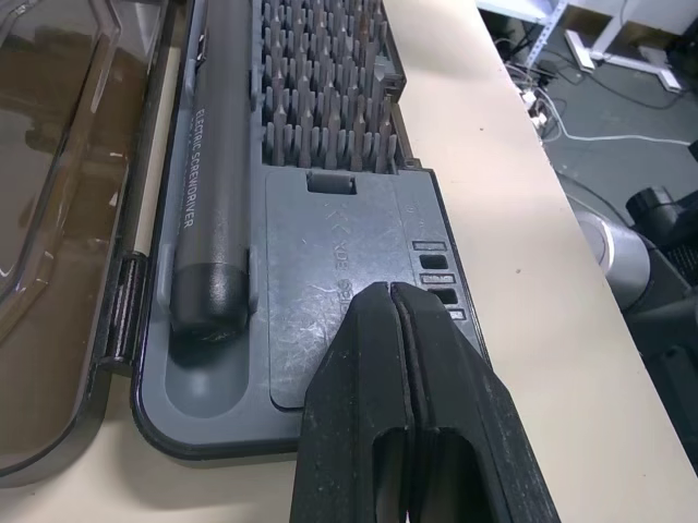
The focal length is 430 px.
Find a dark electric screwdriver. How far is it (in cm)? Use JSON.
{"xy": [209, 300], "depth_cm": 8.8}
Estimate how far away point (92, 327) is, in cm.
9.5
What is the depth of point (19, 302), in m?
0.09
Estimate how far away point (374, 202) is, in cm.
12.6
